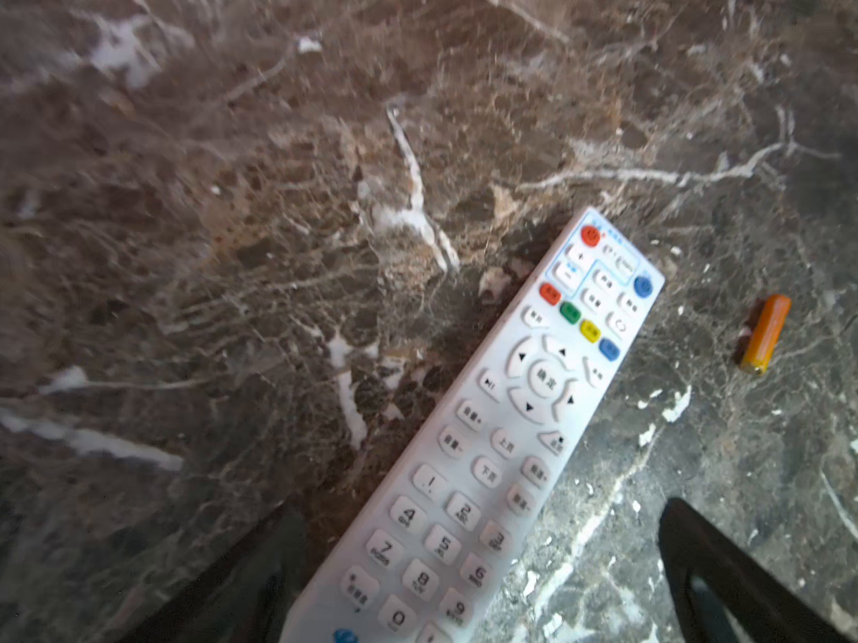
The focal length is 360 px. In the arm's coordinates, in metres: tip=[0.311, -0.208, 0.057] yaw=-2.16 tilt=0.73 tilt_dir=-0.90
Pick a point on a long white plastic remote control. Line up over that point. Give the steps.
Long white plastic remote control: at (409, 579)
Spot straight below the gripper: (453, 494)
Offset right in the picture ≈ -0.014 m
Offset up in the picture ≈ -0.021 m
Picture right, in the arm's axes = (cos(yaw), sin(yaw)) = (cos(-2.16), sin(-2.16)) = (-0.556, -0.831)
Picture up, in the arm's axes = (-sin(yaw), cos(yaw)) = (0.831, -0.556)
Move = offset right × picture right + offset up × picture up = -0.014 × (-0.556, -0.831) + (-0.021) × (0.831, -0.556) = (-0.010, 0.023) m
Target = tip + move = (0.311, -0.208) + (-0.010, 0.023) = (0.301, -0.185) m
Length of the move = √((-0.010)² + 0.023²) = 0.025 m
Lined up already (within 0.02 m)? 0.025 ≥ 0.02, so no
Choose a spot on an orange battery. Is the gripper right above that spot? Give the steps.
Orange battery: at (778, 305)
Spot straight below the gripper: (453, 494)
Offset right in the picture ≈ 0.171 m
Offset up in the picture ≈ 0.072 m
Picture right, in the arm's axes = (cos(yaw), sin(yaw)) = (cos(-2.16), sin(-2.16)) = (-0.556, -0.831)
Picture up, in the arm's axes = (-sin(yaw), cos(yaw)) = (0.831, -0.556)
Move = offset right × picture right + offset up × picture up = 0.171 × (-0.556, -0.831) + 0.072 × (0.831, -0.556) = (-0.035, -0.182) m
Target = tip + move = (0.311, -0.208) + (-0.035, -0.182) = (0.276, -0.390) m
Length of the move = √((-0.035)² + (-0.182)²) = 0.185 m
Lined up (within 0.02 m)? 0.185 ≥ 0.02, so no
